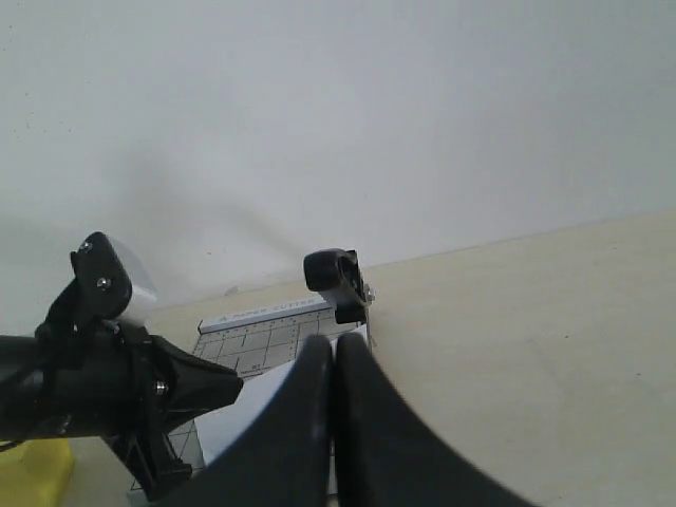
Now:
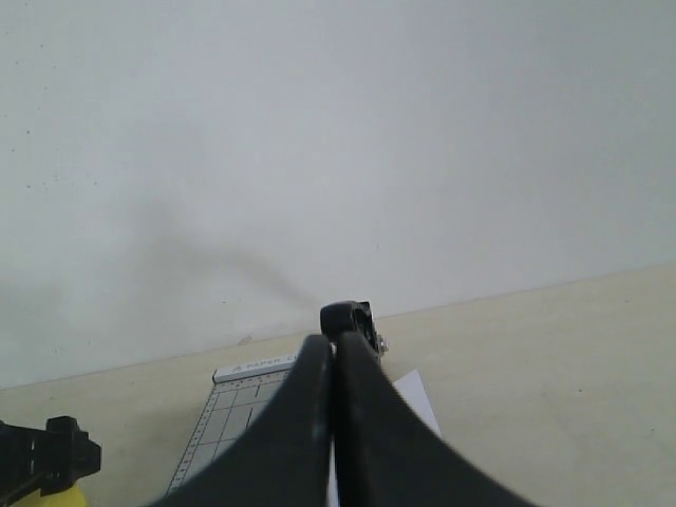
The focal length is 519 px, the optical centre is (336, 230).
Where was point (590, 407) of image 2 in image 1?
[575, 353]
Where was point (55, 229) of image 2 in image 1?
[29, 178]
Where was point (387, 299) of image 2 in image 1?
[373, 248]
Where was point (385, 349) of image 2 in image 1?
[372, 298]
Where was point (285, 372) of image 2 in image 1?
[271, 322]
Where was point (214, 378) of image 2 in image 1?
[200, 328]
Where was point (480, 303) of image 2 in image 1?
[467, 252]
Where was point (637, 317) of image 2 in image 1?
[624, 264]
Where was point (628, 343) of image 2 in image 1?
[615, 290]
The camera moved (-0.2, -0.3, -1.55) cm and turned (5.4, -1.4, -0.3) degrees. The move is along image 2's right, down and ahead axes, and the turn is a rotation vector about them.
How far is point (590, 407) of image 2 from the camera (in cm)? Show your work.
Match in image 1: (575, 353)
Lens distortion: small
Without the rotation = (575, 353) rotated by (-5.4, 1.4, 0.3) degrees = (597, 409)
Parallax in x = 597 − 590 = 7 px, too small to triangulate
Depth ≈ 45.8 cm
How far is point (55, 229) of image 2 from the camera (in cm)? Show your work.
Match in image 1: (29, 178)
Lens distortion: small
Without the rotation = (29, 178) rotated by (-5.4, 1.4, 0.3) degrees = (48, 226)
Parallax in x = 48 − 55 = -7 px, too small to triangulate
Depth ≈ 71.9 cm
